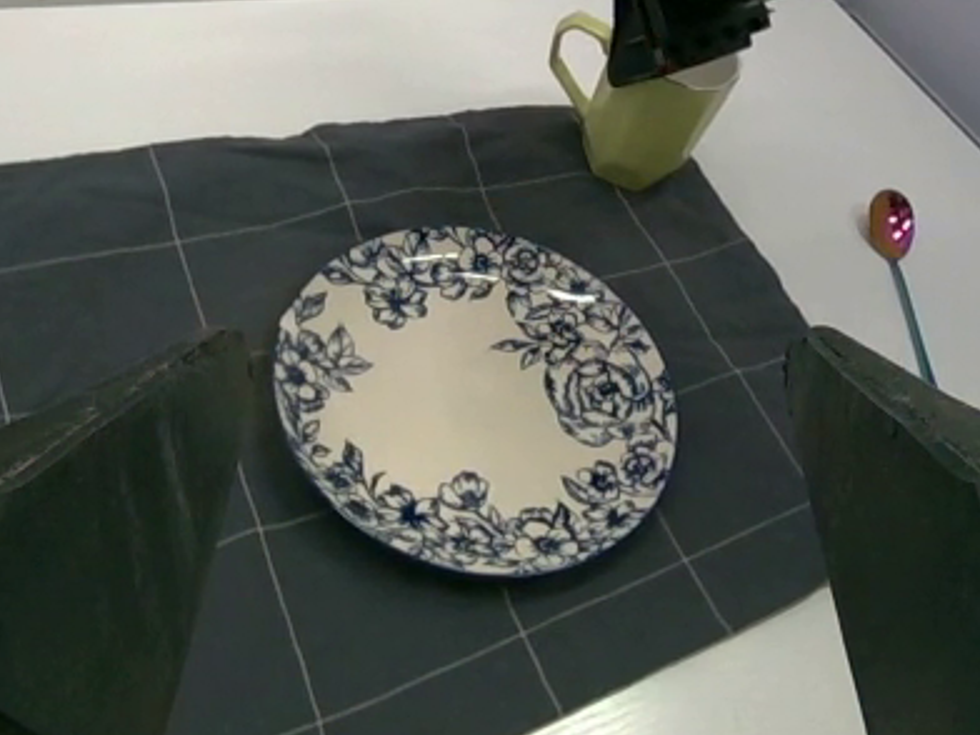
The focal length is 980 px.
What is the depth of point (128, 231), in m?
0.523
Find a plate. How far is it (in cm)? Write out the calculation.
Pixel: (481, 406)
Opposite edges: (275, 368), (675, 435)
Size in the image = sqrt((675 - 275)^2 + (435 - 368)^2) = 406 px
Real size ≈ 21.1 cm
Depth = focal length * real size / size in the image = 980 * 21.1 / 406 = 50.9 cm
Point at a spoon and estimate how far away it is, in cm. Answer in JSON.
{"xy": [891, 218], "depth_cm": 71.8}
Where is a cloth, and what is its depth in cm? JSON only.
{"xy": [353, 668], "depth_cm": 41.4}
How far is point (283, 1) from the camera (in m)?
0.709
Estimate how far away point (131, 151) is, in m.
0.561
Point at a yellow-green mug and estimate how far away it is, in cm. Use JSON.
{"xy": [641, 128], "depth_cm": 63.3}
